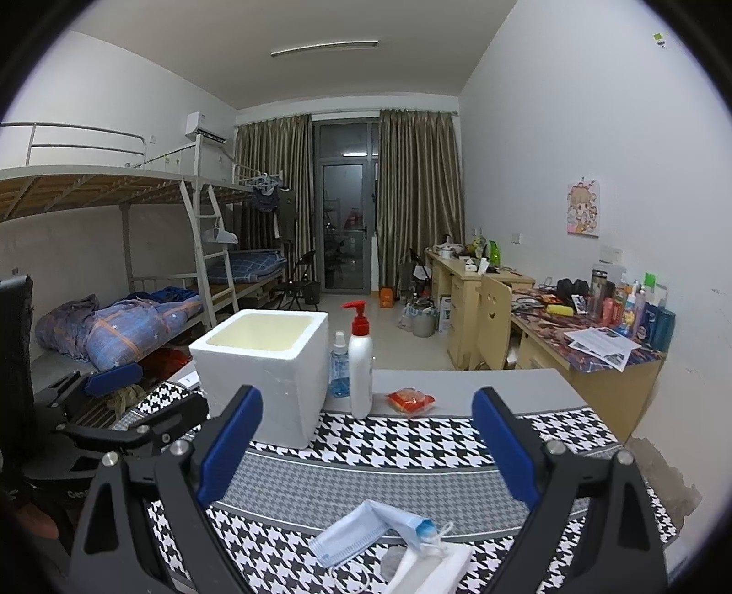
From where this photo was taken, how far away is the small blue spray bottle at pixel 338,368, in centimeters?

Its depth is about 50.2 cm.

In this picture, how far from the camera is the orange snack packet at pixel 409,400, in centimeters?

Close to 47.1 cm.

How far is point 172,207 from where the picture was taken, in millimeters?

Somewhere near 2464 mm.

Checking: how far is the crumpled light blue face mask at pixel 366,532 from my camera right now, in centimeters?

That's 23.6 cm.

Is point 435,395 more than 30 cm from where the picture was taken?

yep

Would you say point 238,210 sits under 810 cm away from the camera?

yep

